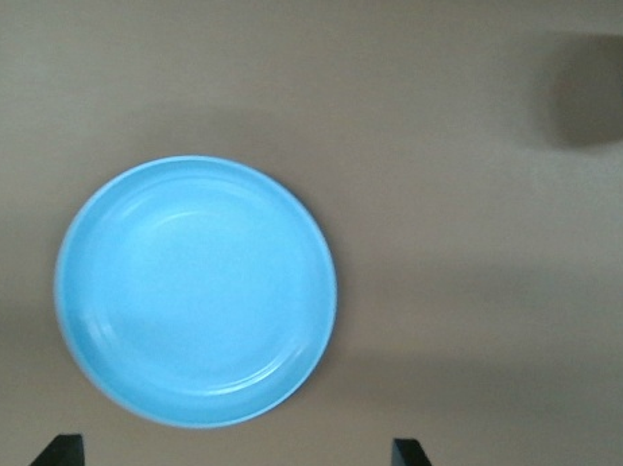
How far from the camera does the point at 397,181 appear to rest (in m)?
0.384

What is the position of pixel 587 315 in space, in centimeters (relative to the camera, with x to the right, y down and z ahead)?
(20.6, 6.3, 40.1)

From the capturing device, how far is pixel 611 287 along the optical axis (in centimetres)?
39.9

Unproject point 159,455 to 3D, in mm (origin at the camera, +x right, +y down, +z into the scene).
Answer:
(-121, 178, 400)

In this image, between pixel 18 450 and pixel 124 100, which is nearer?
pixel 124 100

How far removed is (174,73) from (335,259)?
0.578 feet

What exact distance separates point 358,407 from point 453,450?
84 millimetres

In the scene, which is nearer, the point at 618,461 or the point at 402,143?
the point at 402,143

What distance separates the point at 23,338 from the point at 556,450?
1.397 feet

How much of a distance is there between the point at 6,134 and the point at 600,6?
428 mm

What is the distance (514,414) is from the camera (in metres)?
0.407

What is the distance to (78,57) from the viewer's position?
1.200ft

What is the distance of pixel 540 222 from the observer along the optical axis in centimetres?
39.2

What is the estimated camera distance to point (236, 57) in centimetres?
37.0

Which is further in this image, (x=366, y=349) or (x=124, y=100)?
(x=366, y=349)

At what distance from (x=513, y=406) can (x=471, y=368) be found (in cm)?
4.6

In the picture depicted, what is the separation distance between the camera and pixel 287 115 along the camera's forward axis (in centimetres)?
37.6

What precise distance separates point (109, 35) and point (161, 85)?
49 mm

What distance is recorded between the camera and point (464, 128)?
382 mm

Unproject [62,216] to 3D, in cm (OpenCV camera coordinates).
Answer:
(-18.5, -1.3, 37.7)

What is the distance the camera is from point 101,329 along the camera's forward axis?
1.234 feet
